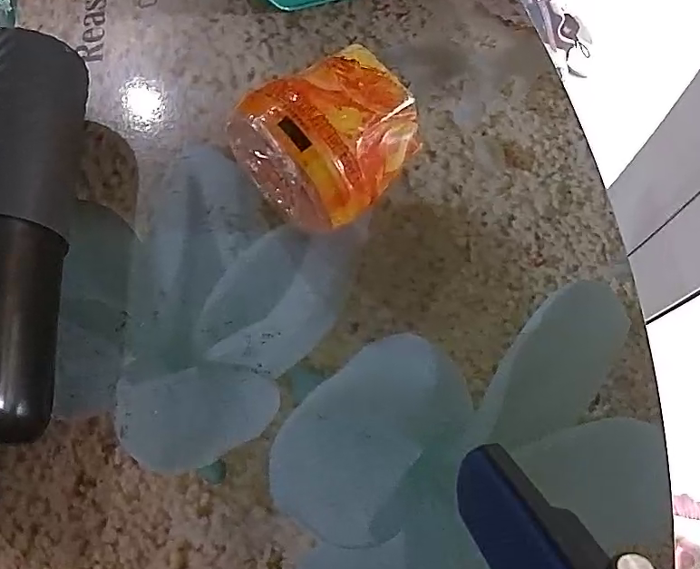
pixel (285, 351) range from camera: 229 mm
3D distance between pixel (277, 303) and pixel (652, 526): 202 mm
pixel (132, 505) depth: 206 mm
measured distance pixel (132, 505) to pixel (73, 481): 29 mm
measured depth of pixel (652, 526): 209 mm
